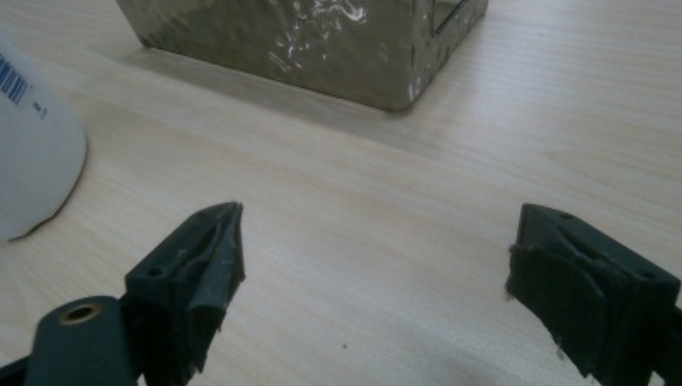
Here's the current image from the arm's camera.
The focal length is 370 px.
Distance (the spot at <157, 143>, the spot at <533, 284>) (centimeters): 23
the spot at <150, 84> distance to camera (centimeters): 28
the spot at <12, 354> to the spot at <570, 62> dist (centimeters): 34
closer: the spot at <344, 12> or the spot at <157, 143>: spot at <344, 12>
the spot at <570, 62> distance from lens (centimeters): 24
farther target (the spot at <12, 354>, the spot at <533, 284>): spot at <12, 354>
line length the spot at <237, 114> to the spot at <344, 12> (centimeters): 10
